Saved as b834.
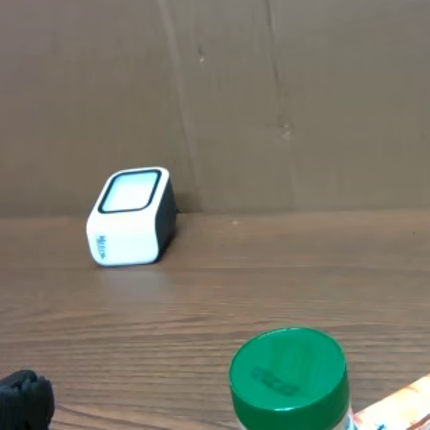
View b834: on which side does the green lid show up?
Right.

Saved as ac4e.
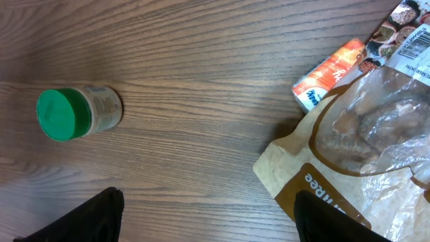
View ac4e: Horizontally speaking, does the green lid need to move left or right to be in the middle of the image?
Right.

